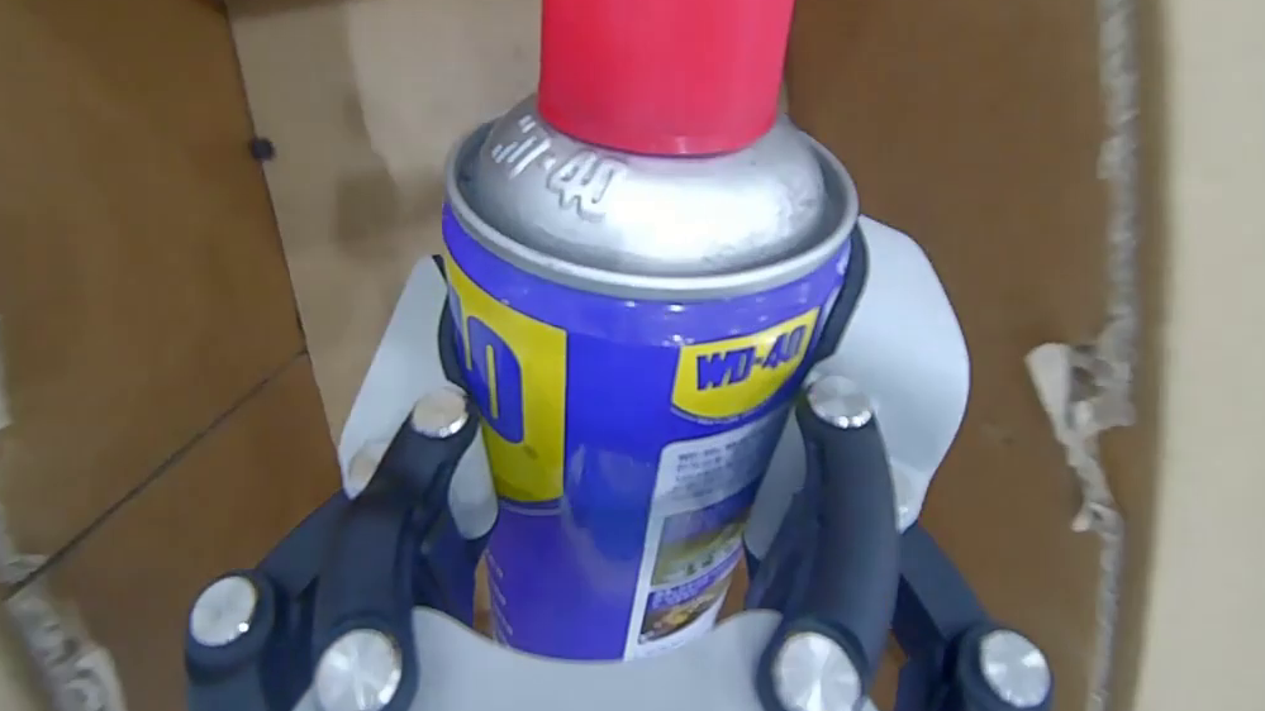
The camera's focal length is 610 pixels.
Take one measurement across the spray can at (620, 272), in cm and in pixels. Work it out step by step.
True size ≈ 5.8 cm
Endpoints: (447, 272), (842, 272)
Apparent size = 842 - 447 = 395 px
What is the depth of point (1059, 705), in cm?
14.8
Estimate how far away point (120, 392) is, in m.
0.145
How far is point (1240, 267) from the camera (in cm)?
10.8
